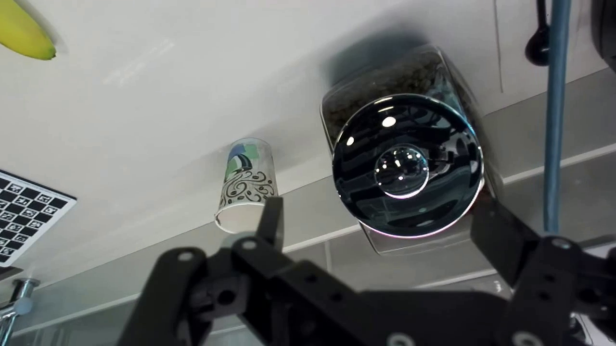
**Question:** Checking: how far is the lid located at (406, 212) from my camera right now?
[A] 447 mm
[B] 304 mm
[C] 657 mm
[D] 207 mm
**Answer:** B

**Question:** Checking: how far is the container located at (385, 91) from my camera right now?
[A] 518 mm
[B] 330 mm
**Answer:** B

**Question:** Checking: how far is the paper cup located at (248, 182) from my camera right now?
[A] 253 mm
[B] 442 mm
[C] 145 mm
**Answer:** B

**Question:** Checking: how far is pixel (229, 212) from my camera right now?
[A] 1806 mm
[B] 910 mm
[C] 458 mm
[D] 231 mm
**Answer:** C

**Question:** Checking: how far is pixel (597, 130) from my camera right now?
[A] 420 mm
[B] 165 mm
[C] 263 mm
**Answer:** A

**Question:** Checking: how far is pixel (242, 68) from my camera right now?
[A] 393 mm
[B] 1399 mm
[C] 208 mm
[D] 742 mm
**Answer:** A

